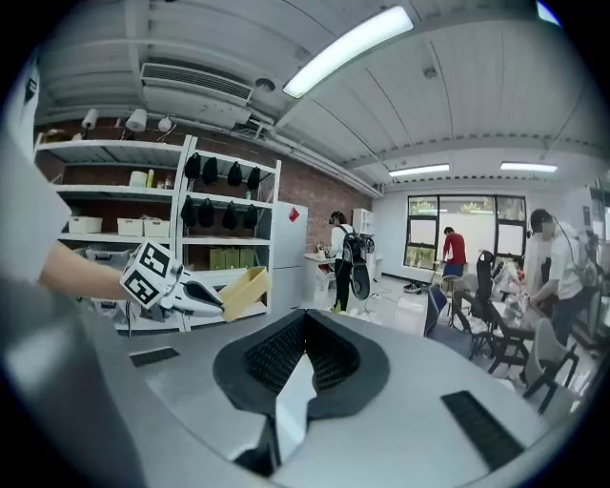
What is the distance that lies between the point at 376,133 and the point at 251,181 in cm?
230.3

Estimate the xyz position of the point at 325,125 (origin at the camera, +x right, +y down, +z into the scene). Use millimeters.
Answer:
(328, -1946, 2069)

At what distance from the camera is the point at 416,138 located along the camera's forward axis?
1.876 metres

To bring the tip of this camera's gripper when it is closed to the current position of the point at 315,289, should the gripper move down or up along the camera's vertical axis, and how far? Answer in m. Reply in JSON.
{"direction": "down", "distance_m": 0.804}

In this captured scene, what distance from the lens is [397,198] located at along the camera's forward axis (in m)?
4.331

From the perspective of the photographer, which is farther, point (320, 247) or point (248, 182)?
point (320, 247)

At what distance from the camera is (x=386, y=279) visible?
4195mm

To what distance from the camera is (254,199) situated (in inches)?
85.18

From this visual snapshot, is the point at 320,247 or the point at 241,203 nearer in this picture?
the point at 241,203

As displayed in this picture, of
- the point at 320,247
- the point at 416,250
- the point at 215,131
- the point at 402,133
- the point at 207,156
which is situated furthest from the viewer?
the point at 416,250

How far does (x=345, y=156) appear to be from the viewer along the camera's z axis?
10.117 feet

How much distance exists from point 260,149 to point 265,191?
762mm

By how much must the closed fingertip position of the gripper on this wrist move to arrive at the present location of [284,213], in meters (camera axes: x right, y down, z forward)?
(-0.275, -0.401, 1.741)

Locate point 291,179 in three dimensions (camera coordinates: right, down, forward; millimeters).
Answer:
(-288, -1157, 2653)

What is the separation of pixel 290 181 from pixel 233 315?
2692 millimetres

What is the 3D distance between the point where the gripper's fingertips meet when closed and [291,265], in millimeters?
1913

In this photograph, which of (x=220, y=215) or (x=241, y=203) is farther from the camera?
(x=220, y=215)

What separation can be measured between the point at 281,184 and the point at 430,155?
122.73 inches

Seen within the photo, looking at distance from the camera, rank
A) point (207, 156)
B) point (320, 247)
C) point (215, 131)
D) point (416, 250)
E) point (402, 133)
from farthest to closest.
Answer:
point (416, 250)
point (320, 247)
point (402, 133)
point (215, 131)
point (207, 156)

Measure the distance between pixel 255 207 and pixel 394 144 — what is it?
2777mm

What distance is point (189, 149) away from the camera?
1039 millimetres

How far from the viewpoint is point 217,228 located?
6.038 ft

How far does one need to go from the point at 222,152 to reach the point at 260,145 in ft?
2.187

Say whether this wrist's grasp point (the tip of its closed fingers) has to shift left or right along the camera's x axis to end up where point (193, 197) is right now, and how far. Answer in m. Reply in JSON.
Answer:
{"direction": "left", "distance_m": 1.058}

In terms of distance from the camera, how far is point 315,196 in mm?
3077

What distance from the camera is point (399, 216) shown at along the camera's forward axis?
4330 mm

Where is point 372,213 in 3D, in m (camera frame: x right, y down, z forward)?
(2.058, -0.803, 4.237)
